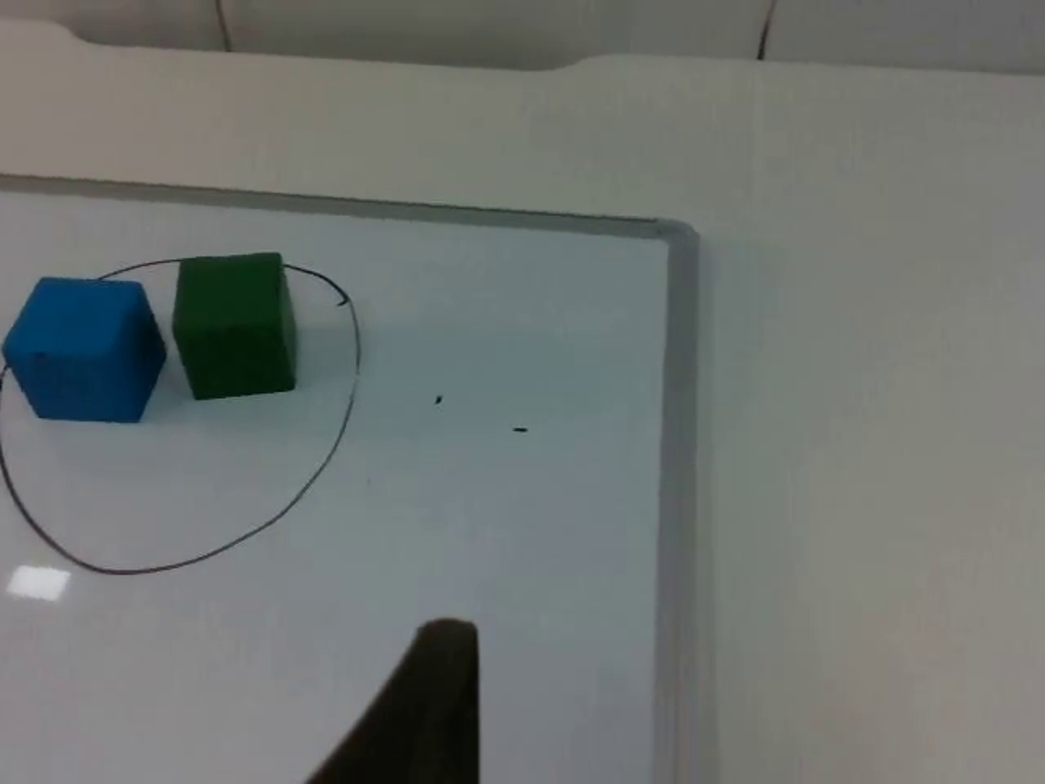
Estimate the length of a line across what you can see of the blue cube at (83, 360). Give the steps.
True size: about 6.7 cm
Edges: (81, 420), (88, 280)
Apparent size = sqrt((88 - 81)^2 + (420 - 280)^2) = 140 px
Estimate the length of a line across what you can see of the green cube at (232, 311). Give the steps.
True size: about 6.7 cm
Edges: (228, 257), (240, 395)
Apparent size = sqrt((240 - 228)^2 + (395 - 257)^2) = 139 px
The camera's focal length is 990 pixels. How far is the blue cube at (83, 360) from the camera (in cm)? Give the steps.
Depth = focal length * true size / apparent size = 990 * 6.7 / 140 = 47.4 cm
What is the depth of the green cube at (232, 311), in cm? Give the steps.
Depth = focal length * true size / apparent size = 990 * 6.7 / 139 = 47.7 cm
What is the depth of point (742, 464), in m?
0.472
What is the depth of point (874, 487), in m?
0.464
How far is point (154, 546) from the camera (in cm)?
43.8
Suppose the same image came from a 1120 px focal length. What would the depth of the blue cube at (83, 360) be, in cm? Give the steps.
Depth = focal length * true size / apparent size = 1120 * 6.7 / 140 = 53.6 cm
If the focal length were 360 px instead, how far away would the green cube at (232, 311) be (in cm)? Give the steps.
Depth = focal length * true size / apparent size = 360 * 6.7 / 139 = 17.4 cm
